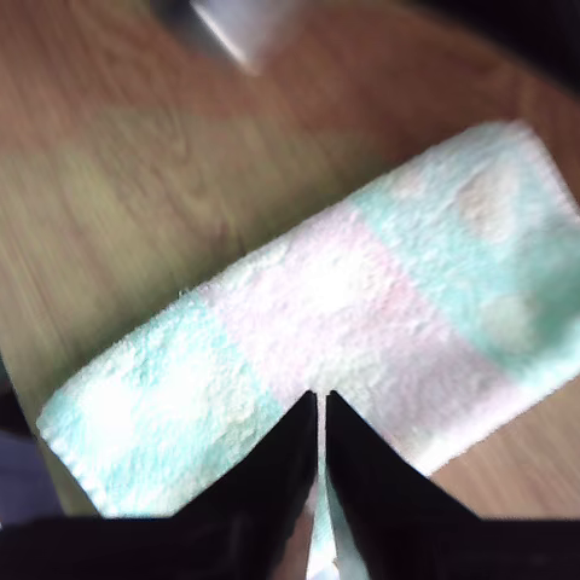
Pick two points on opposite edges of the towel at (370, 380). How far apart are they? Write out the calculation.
Real span ≈ 11.7 cm
Edge pixels: (280, 235), (429, 474)
Span in pixels = √((429 - 280)² + (474 - 235)²) = 282 px
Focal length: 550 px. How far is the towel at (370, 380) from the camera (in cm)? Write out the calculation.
Depth = focal length × real span / span in pixels = 550 × 11.7 / 282 = 22.8 cm
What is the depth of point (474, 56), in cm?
29.2
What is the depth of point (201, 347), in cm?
22.9
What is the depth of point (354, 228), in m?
0.238
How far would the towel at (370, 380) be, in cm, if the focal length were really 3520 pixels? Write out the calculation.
Depth = focal length × real span / span in pixels = 3520 × 11.7 / 282 = 146.0 cm
